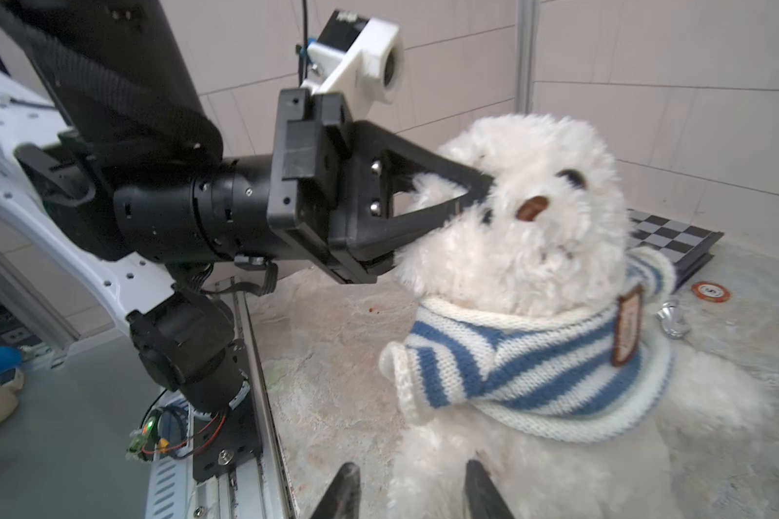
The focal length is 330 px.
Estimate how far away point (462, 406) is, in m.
0.148
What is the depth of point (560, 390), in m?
0.135
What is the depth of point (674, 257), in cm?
45.8
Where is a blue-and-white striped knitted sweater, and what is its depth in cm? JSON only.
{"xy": [533, 371], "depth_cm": 13.6}
